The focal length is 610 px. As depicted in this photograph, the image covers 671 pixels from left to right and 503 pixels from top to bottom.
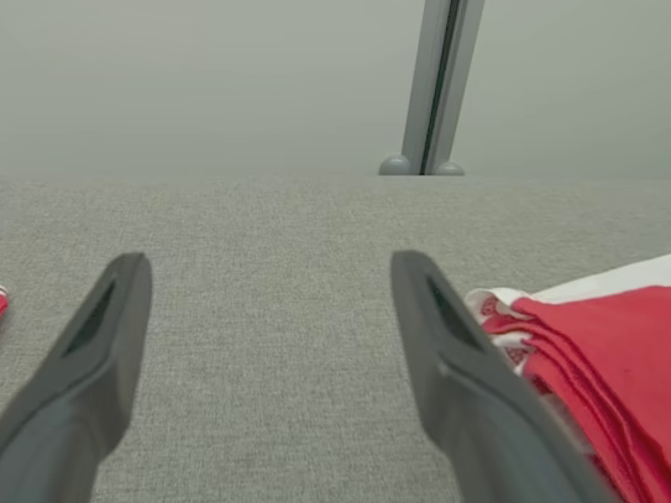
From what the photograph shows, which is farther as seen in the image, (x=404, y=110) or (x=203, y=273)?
(x=404, y=110)

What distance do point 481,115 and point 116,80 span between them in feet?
1.461

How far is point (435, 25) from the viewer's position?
707 mm

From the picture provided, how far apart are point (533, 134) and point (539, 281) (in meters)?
0.496

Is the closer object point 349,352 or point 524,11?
point 349,352

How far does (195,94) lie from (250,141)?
0.089m

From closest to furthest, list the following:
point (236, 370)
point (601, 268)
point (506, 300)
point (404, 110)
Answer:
point (506, 300) → point (236, 370) → point (601, 268) → point (404, 110)

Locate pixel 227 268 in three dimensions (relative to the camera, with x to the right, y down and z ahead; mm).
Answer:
(-59, 9, 328)

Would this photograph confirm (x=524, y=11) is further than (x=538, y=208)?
Yes

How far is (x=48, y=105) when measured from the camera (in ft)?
2.270

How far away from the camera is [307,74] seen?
71.6 cm

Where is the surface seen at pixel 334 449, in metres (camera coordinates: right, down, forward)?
(-0.001, 0.075, 0.234)

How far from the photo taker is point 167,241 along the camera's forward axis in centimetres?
35.2

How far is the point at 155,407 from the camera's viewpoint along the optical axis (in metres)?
0.243

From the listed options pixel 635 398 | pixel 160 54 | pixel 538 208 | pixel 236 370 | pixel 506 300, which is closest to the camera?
pixel 635 398

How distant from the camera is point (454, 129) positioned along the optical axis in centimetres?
77.1

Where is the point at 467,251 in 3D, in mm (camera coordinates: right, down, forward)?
(76, 0, 361)

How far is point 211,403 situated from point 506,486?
0.195 m

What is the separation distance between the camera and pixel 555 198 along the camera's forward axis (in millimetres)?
443

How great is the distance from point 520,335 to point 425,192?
23.5 cm

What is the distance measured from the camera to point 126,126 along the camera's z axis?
72.2cm

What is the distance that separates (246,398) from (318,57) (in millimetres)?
542

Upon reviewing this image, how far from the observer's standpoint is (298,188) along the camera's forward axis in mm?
424
